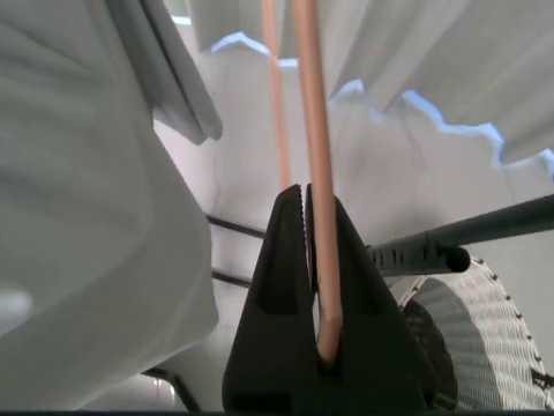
<question>Please tell me whether the spot at [432, 45] or the spot at [209, 186] is farther from the camera. Tell me briefly.</question>
<answer>The spot at [209, 186], it's more distant.</answer>
<question>Please tell me whether the spot at [471, 154] or the spot at [431, 71] is farther from the camera. Tell me briefly.</question>
<answer>The spot at [471, 154], it's more distant.</answer>
<question>What's the z-distance of the spot at [545, 289] from the camera? Tell me briefly.</question>
<answer>1172 millimeters or so.</answer>
<question>From where this photo was taken, how far away is the spot at [382, 173]? Tell me briefly.</question>
<answer>It's 1191 millimeters away.</answer>
<question>Is the spot at [218, 64] less than 2400 millimeters out from the lens? (yes/no)</question>
<answer>Yes</answer>
<question>Straight-line distance, the spot at [471, 154] to the spot at [218, 64]? Tell me briefly.</question>
<answer>I get 894 millimeters.</answer>
